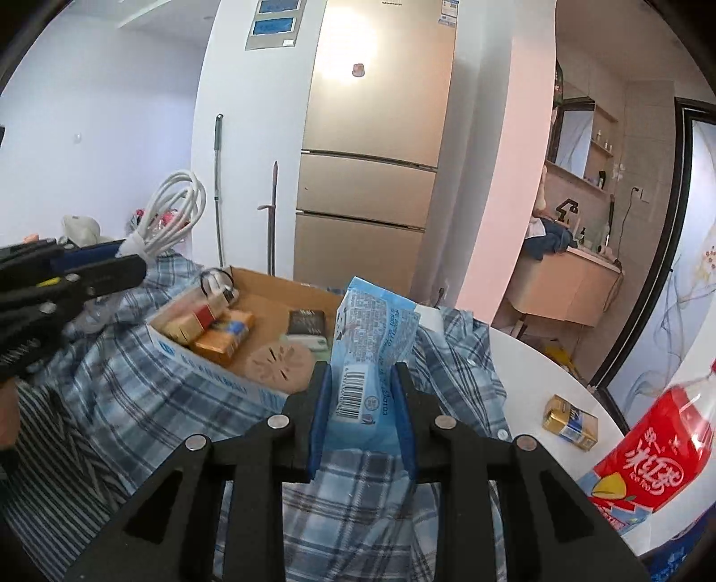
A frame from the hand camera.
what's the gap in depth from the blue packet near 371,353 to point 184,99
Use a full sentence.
With the blue packet near 371,353 set to zero depth, point 184,99 sits at 204.5 cm.
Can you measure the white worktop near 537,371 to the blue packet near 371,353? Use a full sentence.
The segment joining the white worktop near 537,371 and the blue packet near 371,353 has a length of 38.4 cm.
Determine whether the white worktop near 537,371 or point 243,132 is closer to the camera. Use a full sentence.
In the comparison between the white worktop near 537,371 and point 243,132, the closer to the camera is the white worktop near 537,371.
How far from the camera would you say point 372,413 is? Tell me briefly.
The depth of point 372,413 is 10.2 cm.
